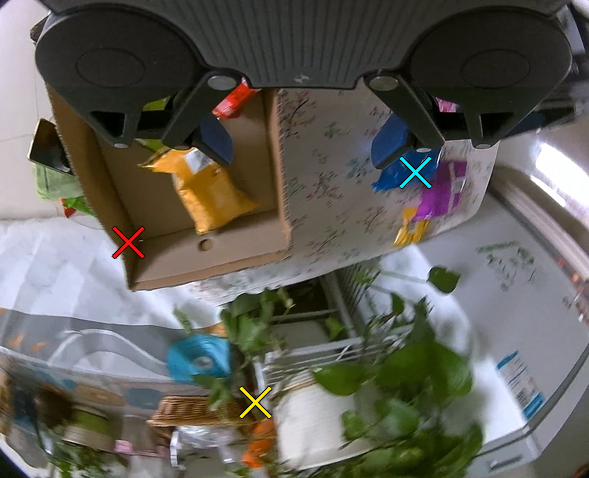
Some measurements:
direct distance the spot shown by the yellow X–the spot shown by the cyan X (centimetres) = 41.5
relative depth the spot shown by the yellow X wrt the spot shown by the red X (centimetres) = 9.8
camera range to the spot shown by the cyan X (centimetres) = 30.4
